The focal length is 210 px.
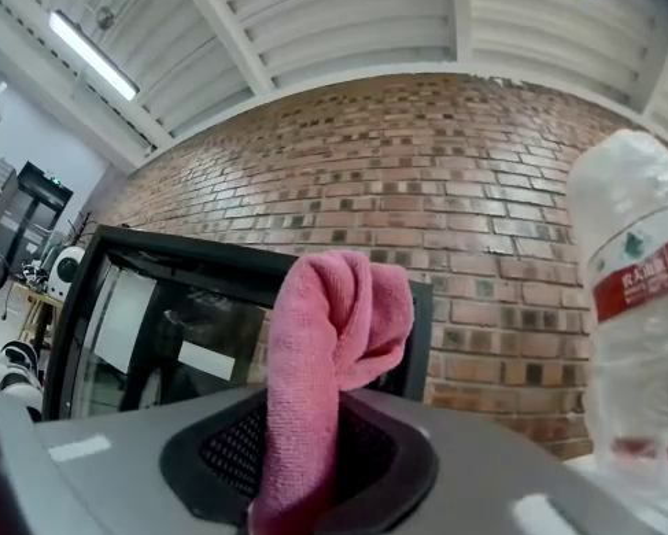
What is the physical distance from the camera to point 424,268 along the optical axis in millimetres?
495

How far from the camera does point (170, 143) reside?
167.8 centimetres

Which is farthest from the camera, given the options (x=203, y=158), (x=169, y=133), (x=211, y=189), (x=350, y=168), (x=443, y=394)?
(x=169, y=133)

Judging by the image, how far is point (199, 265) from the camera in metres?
0.157

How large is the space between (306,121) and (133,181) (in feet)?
7.298

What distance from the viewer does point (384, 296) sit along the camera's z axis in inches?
4.14

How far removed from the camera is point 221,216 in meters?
0.788

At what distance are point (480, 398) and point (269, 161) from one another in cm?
109.0

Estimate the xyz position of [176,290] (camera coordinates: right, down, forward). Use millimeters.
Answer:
(-154, 21, 168)

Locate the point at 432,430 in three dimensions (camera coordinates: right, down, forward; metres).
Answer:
(0.032, 0.049, 0.051)

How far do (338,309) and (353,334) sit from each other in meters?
0.013

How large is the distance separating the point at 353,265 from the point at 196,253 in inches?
5.26

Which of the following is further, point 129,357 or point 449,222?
point 449,222

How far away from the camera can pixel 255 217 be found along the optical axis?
0.721 m

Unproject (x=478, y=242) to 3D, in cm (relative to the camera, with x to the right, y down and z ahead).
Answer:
(36.9, -6.7, 48.8)

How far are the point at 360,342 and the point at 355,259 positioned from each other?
41 millimetres

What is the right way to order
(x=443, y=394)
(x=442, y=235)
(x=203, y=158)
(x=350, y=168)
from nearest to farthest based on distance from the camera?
(x=443, y=394) → (x=442, y=235) → (x=350, y=168) → (x=203, y=158)

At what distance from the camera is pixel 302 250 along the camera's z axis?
1.983 feet

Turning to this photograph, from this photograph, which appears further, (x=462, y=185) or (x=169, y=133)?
(x=169, y=133)

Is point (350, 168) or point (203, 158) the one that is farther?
point (203, 158)

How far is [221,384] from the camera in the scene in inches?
5.70

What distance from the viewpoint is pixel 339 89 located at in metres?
1.034

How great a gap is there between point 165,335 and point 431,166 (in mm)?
778
